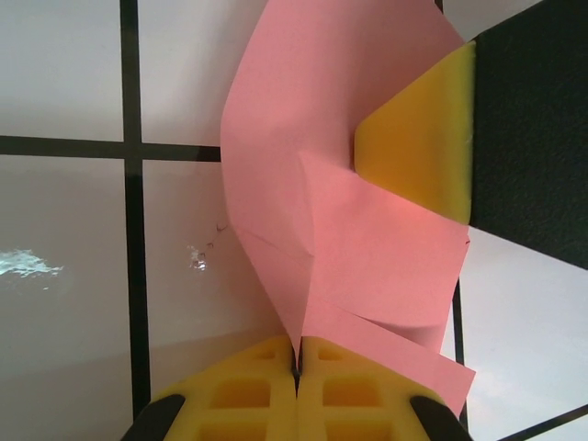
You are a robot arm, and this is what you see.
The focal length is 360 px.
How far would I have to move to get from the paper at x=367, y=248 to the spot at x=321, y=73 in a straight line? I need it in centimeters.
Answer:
~5.1 cm
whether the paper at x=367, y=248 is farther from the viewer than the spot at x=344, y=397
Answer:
Yes
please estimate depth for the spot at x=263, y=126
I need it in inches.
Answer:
~3.7 in
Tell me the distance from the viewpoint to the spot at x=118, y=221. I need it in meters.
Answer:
~0.083 m
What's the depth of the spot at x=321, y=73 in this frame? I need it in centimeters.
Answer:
~10.1 cm
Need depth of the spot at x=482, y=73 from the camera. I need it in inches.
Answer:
~2.6 in
